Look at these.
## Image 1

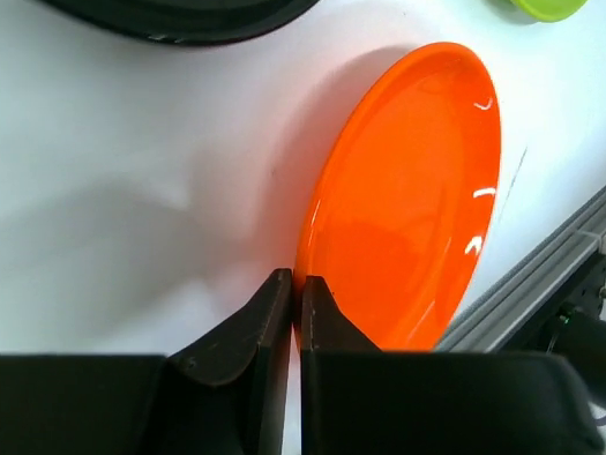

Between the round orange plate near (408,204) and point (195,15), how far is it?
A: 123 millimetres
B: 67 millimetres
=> A
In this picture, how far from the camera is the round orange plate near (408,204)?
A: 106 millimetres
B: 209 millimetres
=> B
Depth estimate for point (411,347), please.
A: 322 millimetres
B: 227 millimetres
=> B
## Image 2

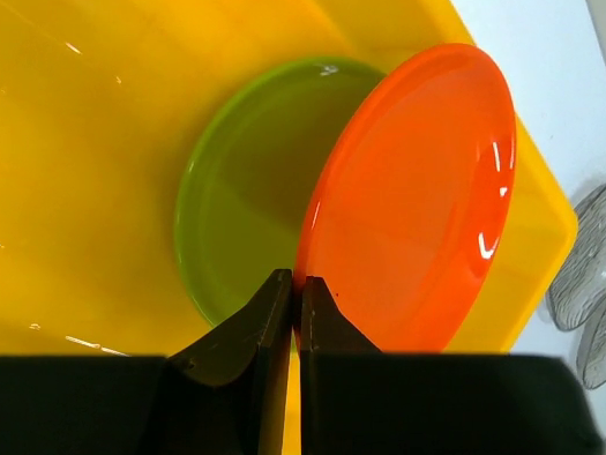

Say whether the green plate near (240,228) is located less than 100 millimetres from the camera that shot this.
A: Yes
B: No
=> B
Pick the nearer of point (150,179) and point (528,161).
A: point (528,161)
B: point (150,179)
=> B
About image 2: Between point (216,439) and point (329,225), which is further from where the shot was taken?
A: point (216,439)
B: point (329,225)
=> B
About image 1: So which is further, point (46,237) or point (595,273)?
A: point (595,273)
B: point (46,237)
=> A
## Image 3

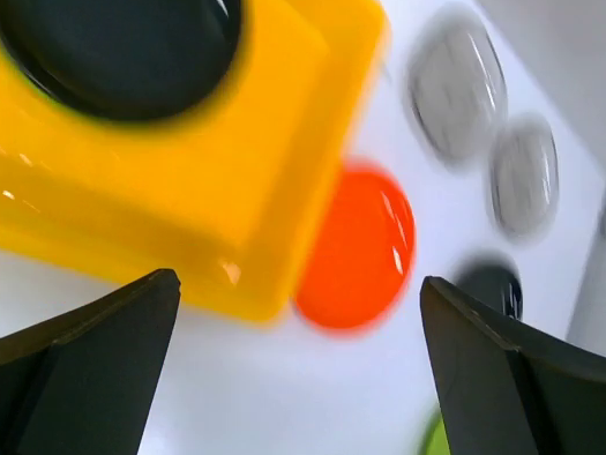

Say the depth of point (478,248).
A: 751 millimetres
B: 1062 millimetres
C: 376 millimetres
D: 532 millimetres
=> D
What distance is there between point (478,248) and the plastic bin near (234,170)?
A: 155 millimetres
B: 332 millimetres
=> B
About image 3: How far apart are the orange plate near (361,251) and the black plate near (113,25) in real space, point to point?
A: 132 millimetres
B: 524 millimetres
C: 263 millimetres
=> C
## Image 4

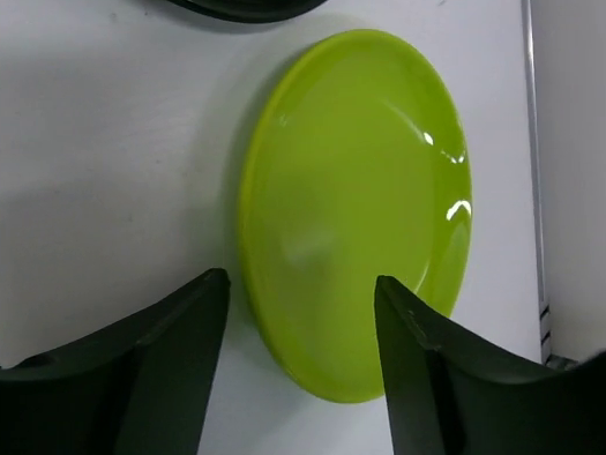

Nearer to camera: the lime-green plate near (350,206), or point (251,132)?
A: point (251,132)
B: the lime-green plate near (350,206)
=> A
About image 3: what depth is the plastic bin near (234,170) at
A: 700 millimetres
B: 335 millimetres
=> B
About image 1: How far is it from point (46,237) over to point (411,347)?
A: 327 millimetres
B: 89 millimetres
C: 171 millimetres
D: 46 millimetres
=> C
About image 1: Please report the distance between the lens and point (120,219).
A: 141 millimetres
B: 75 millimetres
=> A
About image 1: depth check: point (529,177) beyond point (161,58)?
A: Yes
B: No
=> A
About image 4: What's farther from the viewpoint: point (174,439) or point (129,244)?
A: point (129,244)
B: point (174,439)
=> A
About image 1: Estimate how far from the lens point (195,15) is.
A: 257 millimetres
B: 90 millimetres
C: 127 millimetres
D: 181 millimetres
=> C
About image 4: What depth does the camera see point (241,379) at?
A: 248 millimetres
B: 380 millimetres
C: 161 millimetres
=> C
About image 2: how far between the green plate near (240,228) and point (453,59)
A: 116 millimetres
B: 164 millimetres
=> A
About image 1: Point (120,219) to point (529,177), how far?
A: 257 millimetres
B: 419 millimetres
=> A
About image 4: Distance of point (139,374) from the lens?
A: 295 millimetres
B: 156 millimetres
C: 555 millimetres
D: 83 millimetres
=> D
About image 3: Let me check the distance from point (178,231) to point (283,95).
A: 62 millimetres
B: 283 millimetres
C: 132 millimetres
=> C
